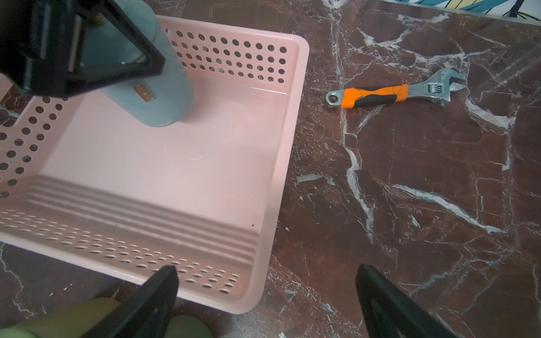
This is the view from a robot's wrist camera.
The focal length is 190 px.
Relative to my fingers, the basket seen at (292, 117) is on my right.
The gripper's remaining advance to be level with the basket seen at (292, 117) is 0.12 m.
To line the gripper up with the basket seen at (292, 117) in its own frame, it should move 0.02 m to the right and 0.05 m up.
